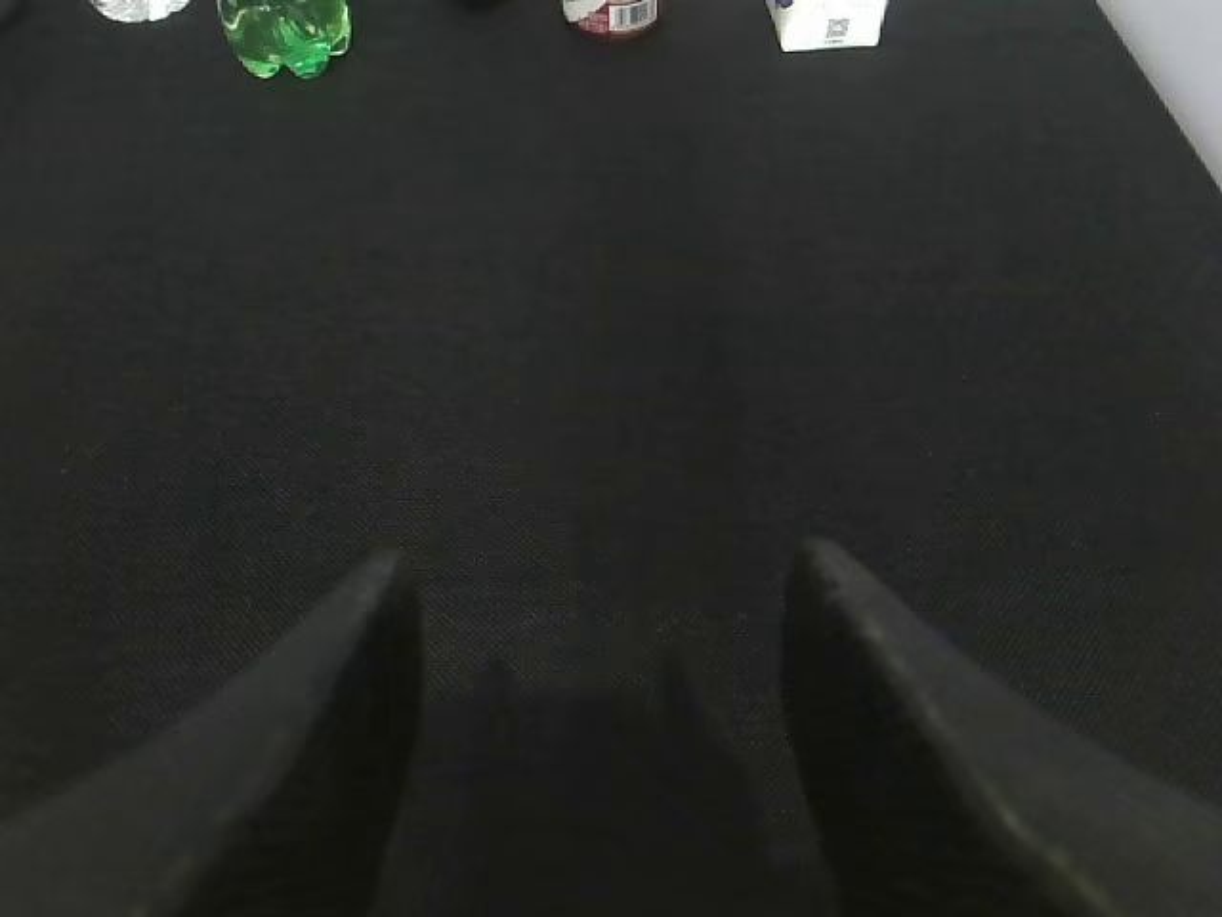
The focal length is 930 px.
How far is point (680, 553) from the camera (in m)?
0.287
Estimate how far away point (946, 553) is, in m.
0.287
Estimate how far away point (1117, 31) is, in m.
0.462
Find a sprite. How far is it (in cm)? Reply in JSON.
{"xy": [285, 37], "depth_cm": 42.7}
